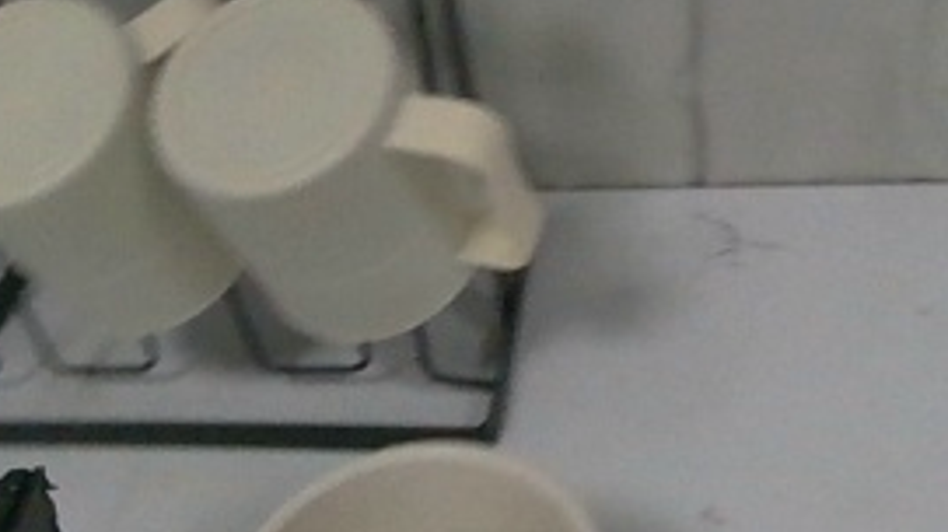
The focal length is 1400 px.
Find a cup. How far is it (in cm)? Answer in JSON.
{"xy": [362, 197], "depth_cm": 40.1}
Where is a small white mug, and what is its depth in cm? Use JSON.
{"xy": [19, 138], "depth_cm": 41.2}
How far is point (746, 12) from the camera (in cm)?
51.4
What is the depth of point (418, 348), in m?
0.501
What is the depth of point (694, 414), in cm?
48.6
